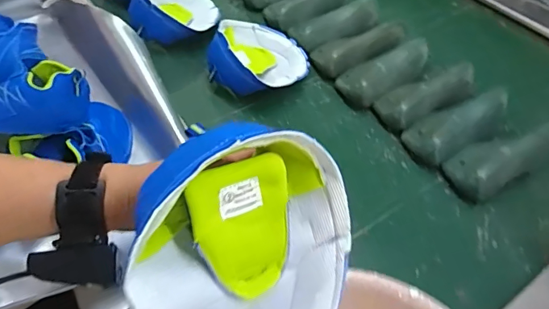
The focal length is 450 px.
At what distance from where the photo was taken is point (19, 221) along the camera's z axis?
35.9cm

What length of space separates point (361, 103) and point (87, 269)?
1.914 ft

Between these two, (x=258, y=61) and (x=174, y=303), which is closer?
(x=174, y=303)

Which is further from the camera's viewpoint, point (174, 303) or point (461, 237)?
point (461, 237)

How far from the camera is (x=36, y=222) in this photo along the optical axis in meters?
0.36

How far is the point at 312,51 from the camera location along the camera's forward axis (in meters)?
0.91

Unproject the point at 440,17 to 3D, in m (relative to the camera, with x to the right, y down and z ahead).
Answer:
(0.403, -0.333, 1.058)

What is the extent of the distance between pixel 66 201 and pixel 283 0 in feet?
2.60

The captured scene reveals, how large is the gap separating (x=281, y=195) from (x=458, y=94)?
575mm

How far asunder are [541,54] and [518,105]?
19.5cm

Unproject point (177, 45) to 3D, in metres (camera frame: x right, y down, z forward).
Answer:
(-0.198, -0.223, 0.892)

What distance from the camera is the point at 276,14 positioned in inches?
37.40

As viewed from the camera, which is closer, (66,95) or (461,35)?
(66,95)

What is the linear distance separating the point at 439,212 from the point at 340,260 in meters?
0.37

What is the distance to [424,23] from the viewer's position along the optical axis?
103.3 cm

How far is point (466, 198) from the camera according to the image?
27.48 inches

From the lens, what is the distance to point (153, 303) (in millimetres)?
293

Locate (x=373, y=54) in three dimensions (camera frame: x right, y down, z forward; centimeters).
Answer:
(19.8, -20.1, 88.0)

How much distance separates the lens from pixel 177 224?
0.34 m

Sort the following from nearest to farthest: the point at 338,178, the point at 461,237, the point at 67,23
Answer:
1. the point at 338,178
2. the point at 461,237
3. the point at 67,23

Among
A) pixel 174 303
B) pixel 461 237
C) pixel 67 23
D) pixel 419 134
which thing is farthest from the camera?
pixel 67 23

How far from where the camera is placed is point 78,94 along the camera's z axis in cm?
58.8

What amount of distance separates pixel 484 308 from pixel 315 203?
0.35 meters
